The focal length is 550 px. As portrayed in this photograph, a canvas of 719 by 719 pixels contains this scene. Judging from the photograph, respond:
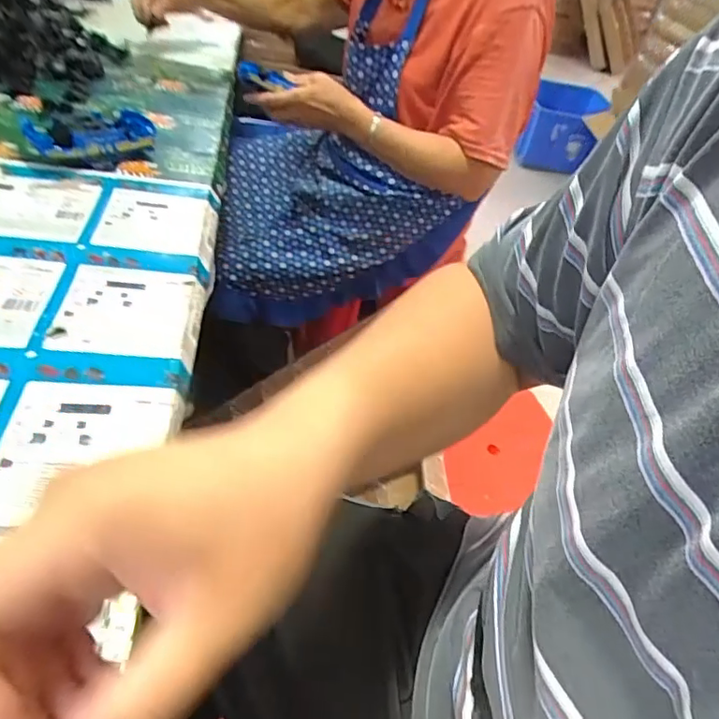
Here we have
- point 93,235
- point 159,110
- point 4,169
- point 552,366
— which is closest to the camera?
point 552,366

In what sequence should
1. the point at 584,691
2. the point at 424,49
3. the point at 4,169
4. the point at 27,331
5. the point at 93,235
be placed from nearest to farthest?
the point at 584,691 → the point at 27,331 → the point at 93,235 → the point at 4,169 → the point at 424,49

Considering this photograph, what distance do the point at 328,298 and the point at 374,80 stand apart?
407mm

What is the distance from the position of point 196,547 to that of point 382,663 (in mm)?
272

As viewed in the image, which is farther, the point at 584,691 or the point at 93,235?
the point at 93,235

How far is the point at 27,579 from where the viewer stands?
0.492 feet

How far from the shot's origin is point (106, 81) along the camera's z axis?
93.3cm

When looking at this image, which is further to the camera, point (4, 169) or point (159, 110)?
point (159, 110)

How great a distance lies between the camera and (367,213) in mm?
1014

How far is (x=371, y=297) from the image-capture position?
109.0 cm

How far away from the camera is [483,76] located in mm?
846

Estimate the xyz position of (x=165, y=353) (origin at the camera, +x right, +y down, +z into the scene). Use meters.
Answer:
(-0.153, -0.005, 0.437)

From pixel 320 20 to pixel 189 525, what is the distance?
1647 mm

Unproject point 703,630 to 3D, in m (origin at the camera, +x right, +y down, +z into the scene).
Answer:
(0.122, 0.096, 0.196)

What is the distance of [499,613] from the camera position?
29.9cm

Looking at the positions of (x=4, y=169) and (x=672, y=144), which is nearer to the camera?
(x=672, y=144)

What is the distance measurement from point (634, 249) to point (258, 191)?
1.113 metres

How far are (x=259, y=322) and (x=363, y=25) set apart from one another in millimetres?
668

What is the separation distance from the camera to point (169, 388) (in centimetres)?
41.1

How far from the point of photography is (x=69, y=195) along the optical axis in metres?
0.607

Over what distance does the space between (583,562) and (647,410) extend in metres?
0.070

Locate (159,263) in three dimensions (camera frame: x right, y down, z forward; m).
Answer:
(-0.192, -0.092, 0.530)

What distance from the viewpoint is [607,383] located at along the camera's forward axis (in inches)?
9.46
